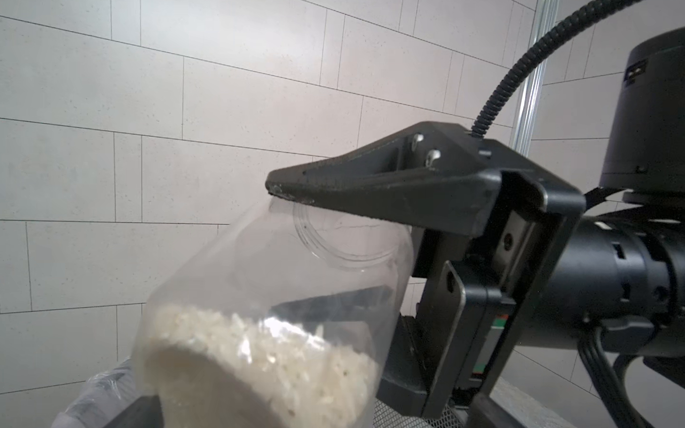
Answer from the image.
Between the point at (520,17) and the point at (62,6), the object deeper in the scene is the point at (520,17).
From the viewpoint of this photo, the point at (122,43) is 18.1 in away.
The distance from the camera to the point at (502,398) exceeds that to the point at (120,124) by 9.5 in.
